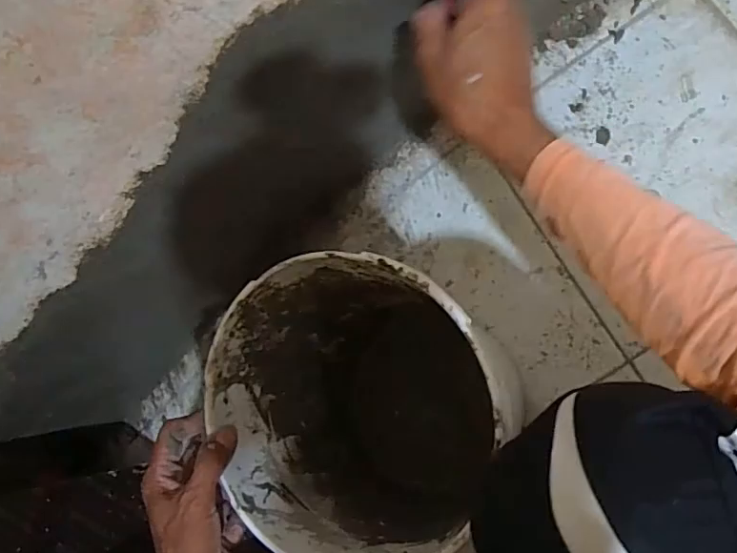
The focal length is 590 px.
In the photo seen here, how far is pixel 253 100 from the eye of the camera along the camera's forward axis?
0.493 meters

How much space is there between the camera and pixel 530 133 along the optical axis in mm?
348

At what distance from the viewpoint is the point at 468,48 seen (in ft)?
1.173

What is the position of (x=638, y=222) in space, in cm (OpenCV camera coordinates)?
(15.3, -3.1, 30.9)

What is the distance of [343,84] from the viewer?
1.752 ft

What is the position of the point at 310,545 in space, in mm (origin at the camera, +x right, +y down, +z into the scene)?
(-60, 209, 436)

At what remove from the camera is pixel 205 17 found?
1.241ft

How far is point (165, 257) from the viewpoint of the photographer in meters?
0.676

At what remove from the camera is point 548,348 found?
0.584 m

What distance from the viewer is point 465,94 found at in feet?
1.176

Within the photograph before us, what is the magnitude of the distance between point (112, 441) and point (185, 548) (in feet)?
2.513

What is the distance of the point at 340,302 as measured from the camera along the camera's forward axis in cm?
56.3

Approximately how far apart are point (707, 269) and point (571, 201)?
91mm

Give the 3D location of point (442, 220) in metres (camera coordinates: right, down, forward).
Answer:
(0.083, -0.063, 0.655)
